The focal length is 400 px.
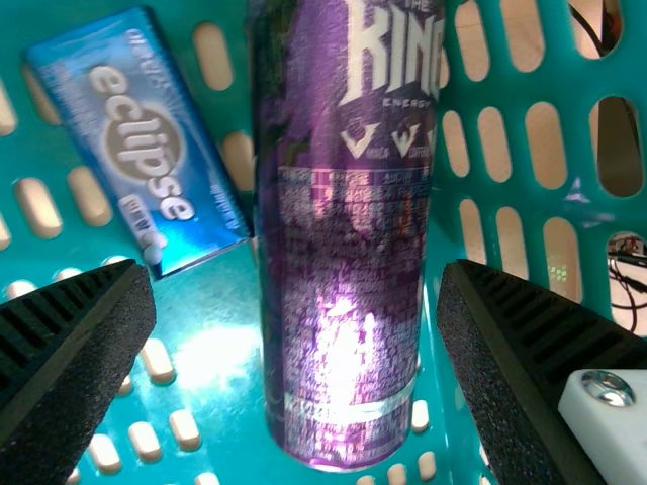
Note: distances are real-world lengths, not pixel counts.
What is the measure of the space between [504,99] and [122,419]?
192 millimetres

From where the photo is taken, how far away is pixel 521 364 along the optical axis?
7.5cm

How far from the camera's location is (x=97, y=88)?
0.405 ft

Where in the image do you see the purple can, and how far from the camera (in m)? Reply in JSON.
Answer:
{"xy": [348, 302], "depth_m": 0.112}

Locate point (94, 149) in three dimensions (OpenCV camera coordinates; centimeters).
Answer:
(-7.4, -2.8, 12.7)

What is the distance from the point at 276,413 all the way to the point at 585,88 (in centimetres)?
12.7

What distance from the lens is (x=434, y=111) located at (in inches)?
4.37

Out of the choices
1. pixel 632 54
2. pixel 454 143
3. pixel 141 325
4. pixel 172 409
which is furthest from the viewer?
pixel 172 409

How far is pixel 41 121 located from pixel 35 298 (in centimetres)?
7.7

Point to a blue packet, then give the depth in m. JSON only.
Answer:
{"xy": [152, 141], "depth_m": 0.129}

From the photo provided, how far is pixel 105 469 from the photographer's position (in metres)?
0.17

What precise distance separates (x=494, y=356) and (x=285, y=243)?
61 millimetres

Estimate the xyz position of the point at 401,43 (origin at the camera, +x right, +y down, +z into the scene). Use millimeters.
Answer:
(19, -48, 97)

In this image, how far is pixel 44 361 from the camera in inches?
2.94

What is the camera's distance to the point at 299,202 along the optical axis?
0.355ft

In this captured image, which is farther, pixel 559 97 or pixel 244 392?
pixel 244 392

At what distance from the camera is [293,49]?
9.9 cm

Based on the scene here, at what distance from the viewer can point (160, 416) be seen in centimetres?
17.4

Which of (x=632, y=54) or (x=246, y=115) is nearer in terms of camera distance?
(x=632, y=54)
